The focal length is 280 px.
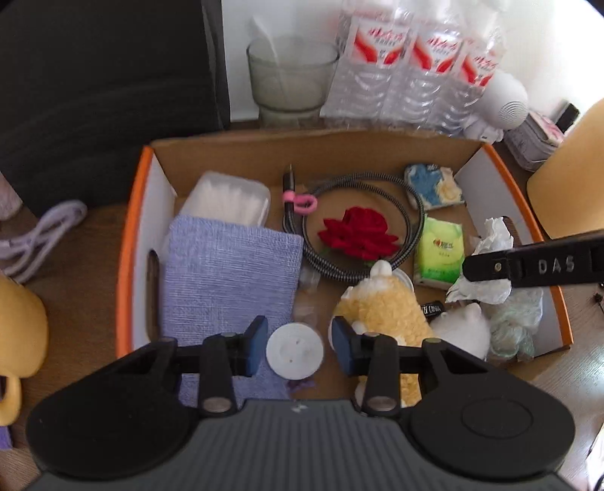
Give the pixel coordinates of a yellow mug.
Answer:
(19, 329)

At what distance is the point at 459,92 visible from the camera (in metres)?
0.246

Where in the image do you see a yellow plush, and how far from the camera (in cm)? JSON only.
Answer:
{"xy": [381, 310], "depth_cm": 15.4}

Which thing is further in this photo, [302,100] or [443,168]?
[443,168]

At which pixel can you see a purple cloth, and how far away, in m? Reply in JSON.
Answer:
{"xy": [227, 280], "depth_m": 0.175}

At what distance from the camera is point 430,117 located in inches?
11.34

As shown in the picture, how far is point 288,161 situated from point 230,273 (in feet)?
0.377

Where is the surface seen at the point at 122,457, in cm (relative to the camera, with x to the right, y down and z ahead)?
(-3.4, 3.9, 3.5)

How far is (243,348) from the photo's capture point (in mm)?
96

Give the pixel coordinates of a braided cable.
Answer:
(378, 181)

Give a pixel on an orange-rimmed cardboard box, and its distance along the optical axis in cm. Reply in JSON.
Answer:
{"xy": [132, 242], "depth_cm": 15.4}

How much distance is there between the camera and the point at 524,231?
0.678ft

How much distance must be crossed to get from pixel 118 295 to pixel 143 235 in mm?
49

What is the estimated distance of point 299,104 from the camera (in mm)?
237

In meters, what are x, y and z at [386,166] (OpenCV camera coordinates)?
(0.085, -0.086, 0.263)

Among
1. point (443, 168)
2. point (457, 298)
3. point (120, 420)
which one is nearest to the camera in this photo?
point (120, 420)

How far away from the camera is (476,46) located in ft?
0.634

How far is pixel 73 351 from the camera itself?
0.584 feet

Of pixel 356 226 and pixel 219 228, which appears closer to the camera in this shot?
pixel 219 228

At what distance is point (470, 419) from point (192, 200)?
216 mm

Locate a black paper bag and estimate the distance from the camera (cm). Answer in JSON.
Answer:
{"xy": [106, 76], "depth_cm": 13.1}

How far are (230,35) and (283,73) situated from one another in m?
0.088

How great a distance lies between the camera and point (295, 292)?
0.732 ft
